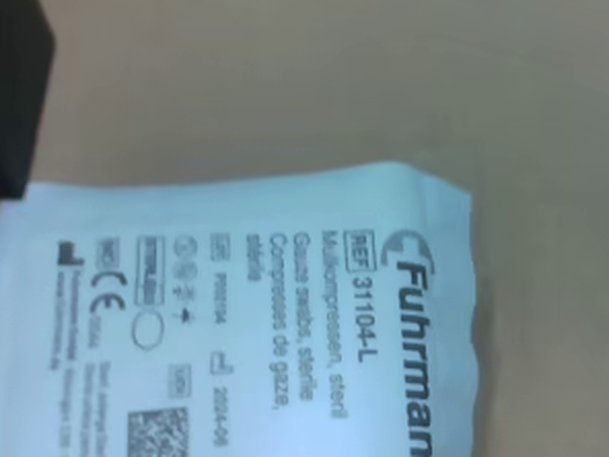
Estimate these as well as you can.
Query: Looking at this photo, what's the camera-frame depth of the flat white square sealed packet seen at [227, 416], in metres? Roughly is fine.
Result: approx. 0.19 m
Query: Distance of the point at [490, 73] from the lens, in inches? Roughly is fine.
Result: approx. 10 in
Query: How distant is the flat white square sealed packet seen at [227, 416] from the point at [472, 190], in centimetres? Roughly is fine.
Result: approx. 8 cm
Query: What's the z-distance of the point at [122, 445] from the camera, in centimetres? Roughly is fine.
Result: approx. 19 cm
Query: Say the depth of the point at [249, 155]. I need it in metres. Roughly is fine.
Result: approx. 0.25 m
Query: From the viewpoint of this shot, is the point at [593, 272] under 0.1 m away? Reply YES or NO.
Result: NO
